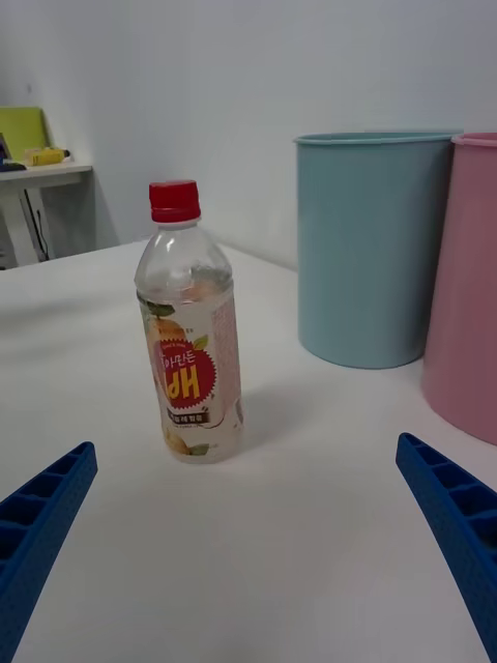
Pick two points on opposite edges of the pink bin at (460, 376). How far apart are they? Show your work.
Real span ≈ 22.8 cm
Edge pixels: (459, 136), (459, 428)
Span in the image = 428 - 136 = 292 px
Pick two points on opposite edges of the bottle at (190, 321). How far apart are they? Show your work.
Real span ≈ 6.3 cm
Edge pixels: (144, 327), (234, 317)
Span in the image = sqrt((234 - 144)^2 + (327 - 317)^2) = 91 px
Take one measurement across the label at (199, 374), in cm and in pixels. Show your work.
Real span ≈ 6.2 cm
Edge pixels: (155, 379), (238, 371)
Span in the image = sqrt((238 - 155)^2 + (379 - 371)^2) = 83 px
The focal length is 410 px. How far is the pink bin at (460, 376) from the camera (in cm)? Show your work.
Distance from the camera = focal length * real span / span in the image = 410 * 22.8 / 292 = 32.0 cm
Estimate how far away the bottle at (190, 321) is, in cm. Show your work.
Distance from the camera = focal length * real span / span in the image = 410 * 6.3 / 91 = 28.4 cm
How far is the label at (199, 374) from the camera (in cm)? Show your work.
Distance from the camera = focal length * real span / span in the image = 410 * 6.2 / 83 = 30.6 cm
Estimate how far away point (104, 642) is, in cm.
21.4
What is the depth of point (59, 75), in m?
1.483
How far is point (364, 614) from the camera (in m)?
0.220
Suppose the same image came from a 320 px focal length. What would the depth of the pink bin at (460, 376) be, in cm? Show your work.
Distance from the camera = focal length * real span / span in the image = 320 * 22.8 / 292 = 25.0 cm
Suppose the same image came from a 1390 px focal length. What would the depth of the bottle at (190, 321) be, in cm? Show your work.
Distance from the camera = focal length * real span / span in the image = 1390 * 6.3 / 91 = 96.2 cm
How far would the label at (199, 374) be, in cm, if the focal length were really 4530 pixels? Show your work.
Distance from the camera = focal length * real span / span in the image = 4530 * 6.2 / 83 = 338.4 cm
